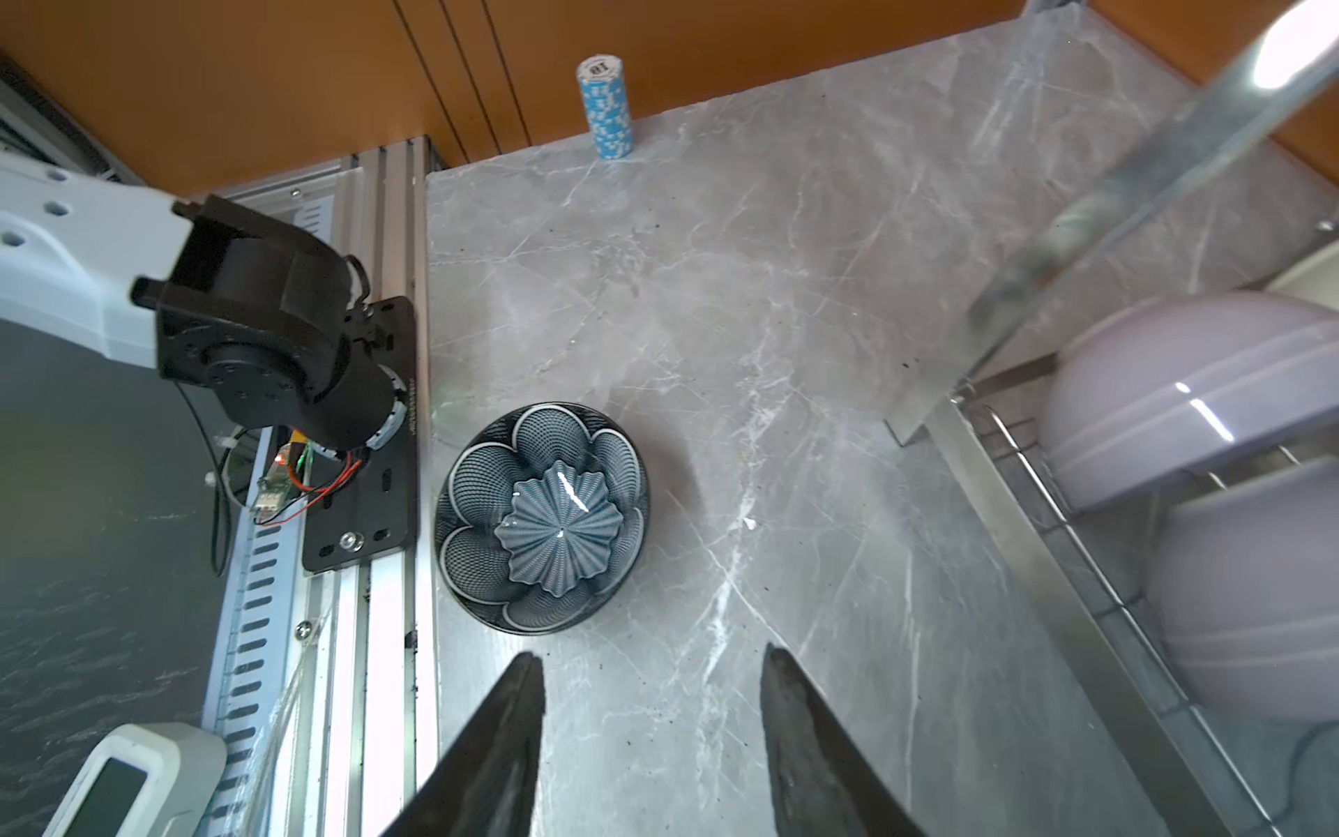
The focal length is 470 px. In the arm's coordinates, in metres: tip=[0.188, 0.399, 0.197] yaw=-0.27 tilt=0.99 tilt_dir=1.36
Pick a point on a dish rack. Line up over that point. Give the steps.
Dish rack: at (1201, 786)
Where the gripper would land: (683, 690)
Error right in the image ≈ 0.189 m
Error up in the image ≈ -0.026 m
Image right, in the arm's axes = (cos(yaw), sin(yaw)) = (cos(-0.27), sin(-0.27)) = (0.964, -0.267)
Image up, in the arm's axes = (-sin(yaw), cos(yaw)) = (0.267, 0.964)
Move = error right × image right + error up × image up = 0.189 × (0.964, -0.267) + (-0.026) × (0.267, 0.964) = (0.175, -0.076) m
Target = tip + move = (0.188, 0.399) + (0.175, -0.076) = (0.363, 0.323) m
Distance to move = √(0.175² + (-0.076)²) = 0.191 m
Lined up before moving (within 0.02 m)? 0.191 ≥ 0.02, so no
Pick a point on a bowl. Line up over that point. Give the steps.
Bowl: at (1192, 379)
Where the gripper would land: (683, 690)
Error right in the image ≈ 0.194 m
Error up in the image ≈ 0.095 m
Image right, in the arm's axes = (cos(yaw), sin(yaw)) = (cos(-0.27), sin(-0.27)) = (0.964, -0.267)
Image up, in the arm's axes = (-sin(yaw), cos(yaw)) = (0.267, 0.964)
Move = error right × image right + error up × image up = 0.194 × (0.964, -0.267) + 0.095 × (0.267, 0.964) = (0.212, 0.040) m
Target = tip + move = (0.188, 0.399) + (0.212, 0.040) = (0.400, 0.439) m
Distance to move = √(0.212² + 0.040²) = 0.216 m
Lined up before moving (within 0.02 m)? 0.216 ≥ 0.02, so no
